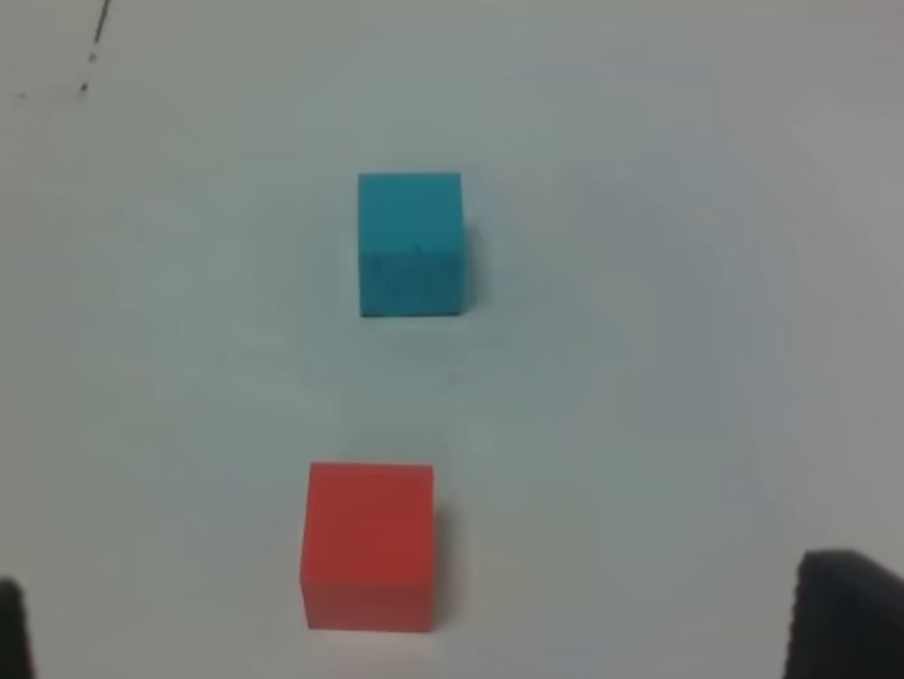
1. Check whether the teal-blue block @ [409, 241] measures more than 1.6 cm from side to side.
Yes
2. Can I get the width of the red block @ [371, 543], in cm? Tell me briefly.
Probably around 3.9 cm.
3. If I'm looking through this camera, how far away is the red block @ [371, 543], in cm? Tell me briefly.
It's 32.5 cm away.
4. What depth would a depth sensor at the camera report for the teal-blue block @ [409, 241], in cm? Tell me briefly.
39.5 cm, roughly.
